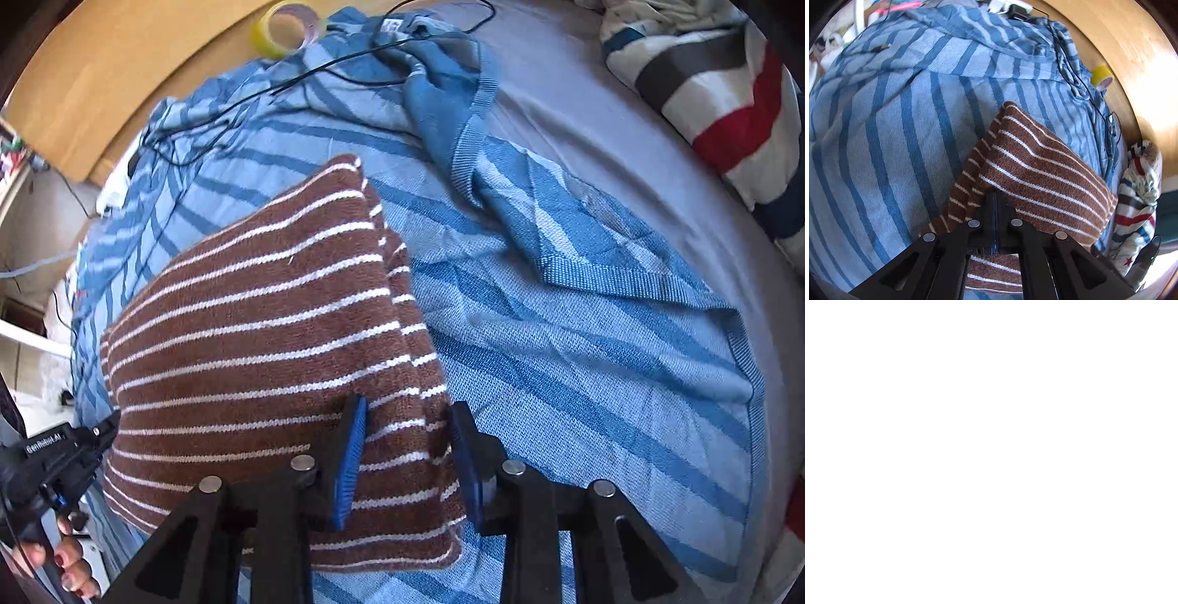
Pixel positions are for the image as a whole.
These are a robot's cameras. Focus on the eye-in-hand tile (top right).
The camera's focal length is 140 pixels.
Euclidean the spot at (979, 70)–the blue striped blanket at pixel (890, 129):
132 millimeters
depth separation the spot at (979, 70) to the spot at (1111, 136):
164 millimeters
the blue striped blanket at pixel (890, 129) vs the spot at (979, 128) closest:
the blue striped blanket at pixel (890, 129)
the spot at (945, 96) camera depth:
146 millimeters
